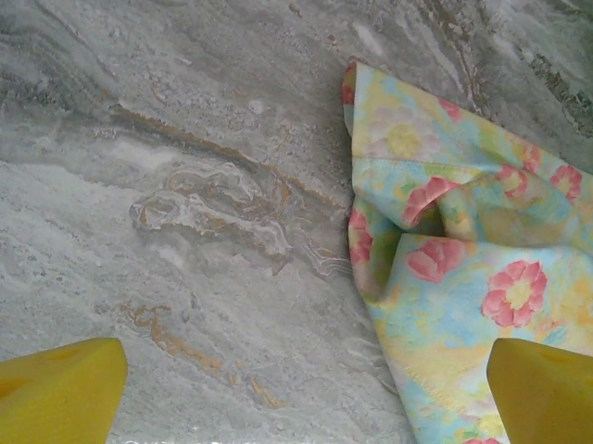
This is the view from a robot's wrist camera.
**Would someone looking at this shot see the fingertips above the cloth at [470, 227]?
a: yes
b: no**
b: no

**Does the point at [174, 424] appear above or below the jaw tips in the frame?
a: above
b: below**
b: below

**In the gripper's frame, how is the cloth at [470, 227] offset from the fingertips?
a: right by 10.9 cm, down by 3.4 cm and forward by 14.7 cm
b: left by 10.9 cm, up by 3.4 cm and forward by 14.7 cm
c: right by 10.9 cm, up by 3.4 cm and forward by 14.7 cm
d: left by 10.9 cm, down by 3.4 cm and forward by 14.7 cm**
a: right by 10.9 cm, down by 3.4 cm and forward by 14.7 cm

